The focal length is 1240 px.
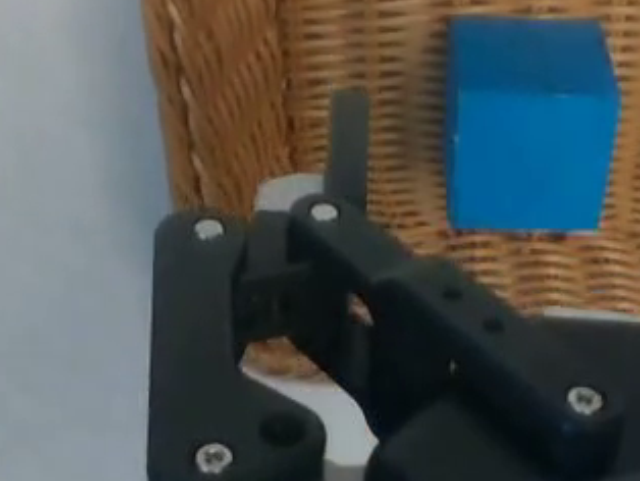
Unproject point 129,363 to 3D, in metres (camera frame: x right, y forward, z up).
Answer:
(-0.079, 0.528, -0.052)

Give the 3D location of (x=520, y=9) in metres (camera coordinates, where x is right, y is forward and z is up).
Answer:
(0.066, 0.406, 0.076)

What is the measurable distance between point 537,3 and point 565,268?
10.3 centimetres

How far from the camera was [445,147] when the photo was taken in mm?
416

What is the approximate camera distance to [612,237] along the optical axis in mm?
458

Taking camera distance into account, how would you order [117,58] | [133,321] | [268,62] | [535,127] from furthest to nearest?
[133,321] > [117,58] > [268,62] > [535,127]

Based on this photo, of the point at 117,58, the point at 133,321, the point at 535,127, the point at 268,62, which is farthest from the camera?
the point at 133,321

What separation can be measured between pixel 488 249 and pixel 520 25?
0.094 metres

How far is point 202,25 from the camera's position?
0.372 meters

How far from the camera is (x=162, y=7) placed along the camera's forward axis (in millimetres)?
359

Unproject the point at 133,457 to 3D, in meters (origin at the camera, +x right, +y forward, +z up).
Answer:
(-0.083, 0.560, -0.097)

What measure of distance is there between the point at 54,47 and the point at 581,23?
0.591 feet

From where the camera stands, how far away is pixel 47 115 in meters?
0.459

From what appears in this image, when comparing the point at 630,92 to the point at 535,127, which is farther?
the point at 630,92

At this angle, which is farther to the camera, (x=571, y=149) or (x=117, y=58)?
(x=117, y=58)

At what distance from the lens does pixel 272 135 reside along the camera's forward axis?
430 mm

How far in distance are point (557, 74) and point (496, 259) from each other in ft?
0.340

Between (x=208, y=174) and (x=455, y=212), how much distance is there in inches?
3.08

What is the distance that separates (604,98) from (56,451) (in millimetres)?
314

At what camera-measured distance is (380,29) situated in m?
0.412

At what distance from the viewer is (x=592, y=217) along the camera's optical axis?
38.7 cm

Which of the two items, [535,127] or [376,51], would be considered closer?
[535,127]

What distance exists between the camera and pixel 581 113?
36.2 cm
